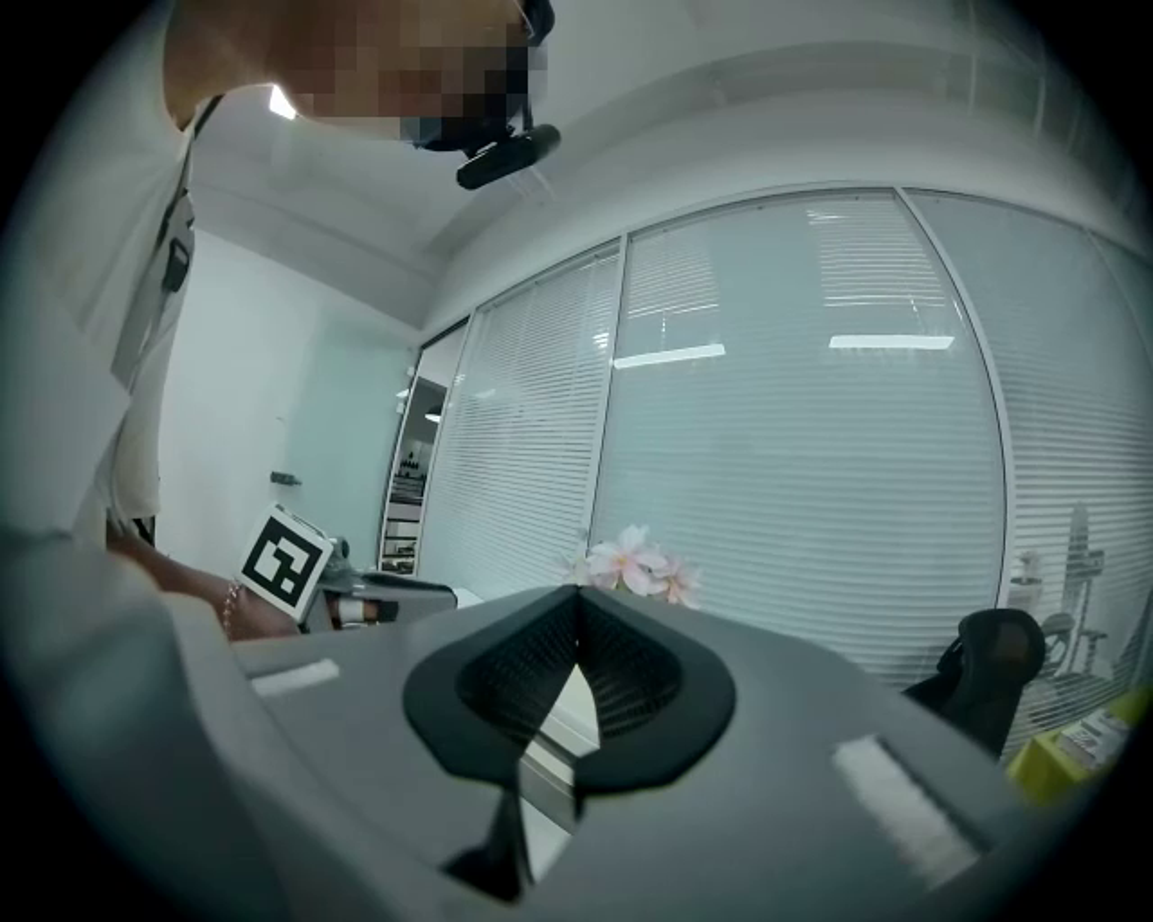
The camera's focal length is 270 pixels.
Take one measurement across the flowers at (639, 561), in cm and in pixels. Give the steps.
Physical size ≈ 10.6 cm
Opposite edges: (590, 551), (693, 572)
Apparent size = √((693 - 590)² + (572 - 551)²) = 105 px
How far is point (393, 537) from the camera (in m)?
2.388
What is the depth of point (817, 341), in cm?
52.1
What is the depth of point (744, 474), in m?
0.579
